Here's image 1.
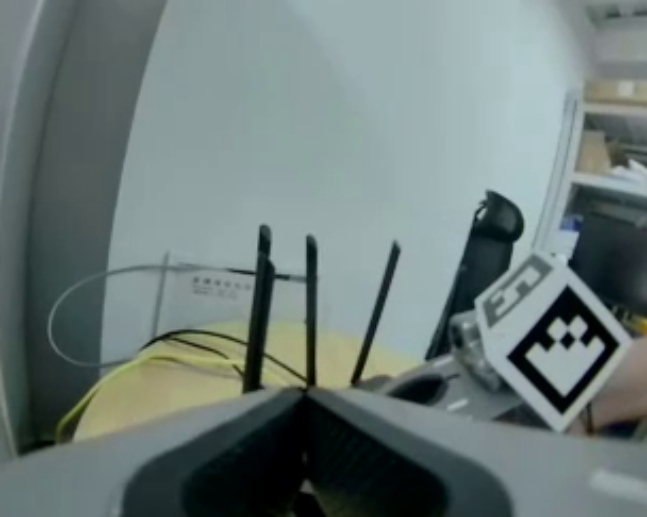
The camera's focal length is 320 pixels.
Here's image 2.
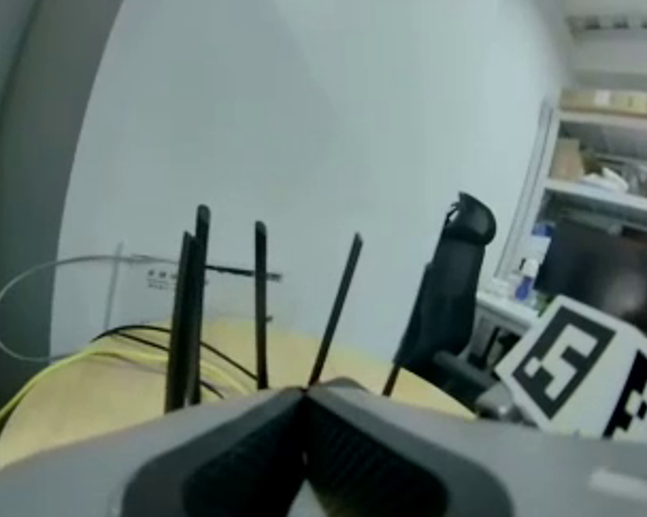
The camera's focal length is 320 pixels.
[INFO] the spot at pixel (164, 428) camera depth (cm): 7.6
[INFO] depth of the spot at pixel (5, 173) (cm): 40.9
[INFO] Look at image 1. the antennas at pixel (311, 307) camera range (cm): 31.5
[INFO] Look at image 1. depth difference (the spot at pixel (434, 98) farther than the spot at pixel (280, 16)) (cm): 22.6
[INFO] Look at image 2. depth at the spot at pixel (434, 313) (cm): 109.1
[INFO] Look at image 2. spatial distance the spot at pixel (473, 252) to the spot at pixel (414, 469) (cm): 127.5
